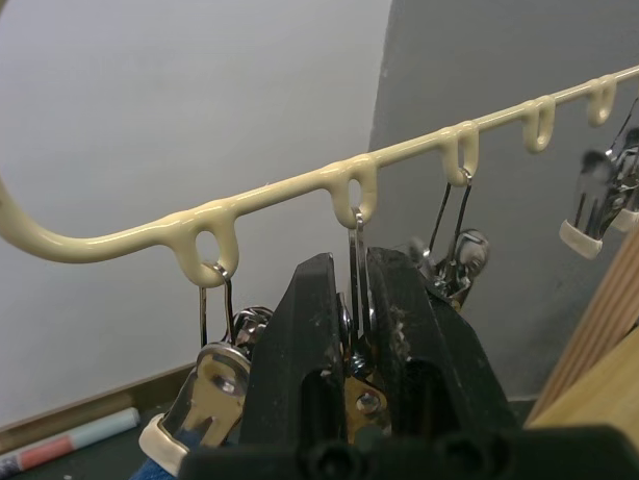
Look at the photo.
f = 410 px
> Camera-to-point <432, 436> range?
The camera is 6.5 cm from point <432, 436>.
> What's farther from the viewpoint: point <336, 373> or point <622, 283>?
Point <622, 283> is further.
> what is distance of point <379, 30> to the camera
About 81.6 cm.
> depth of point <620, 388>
Maybe 38.7 cm.
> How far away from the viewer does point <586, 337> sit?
Roughly 48.4 cm from the viewpoint.
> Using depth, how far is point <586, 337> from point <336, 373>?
Around 53.4 cm, point to point.
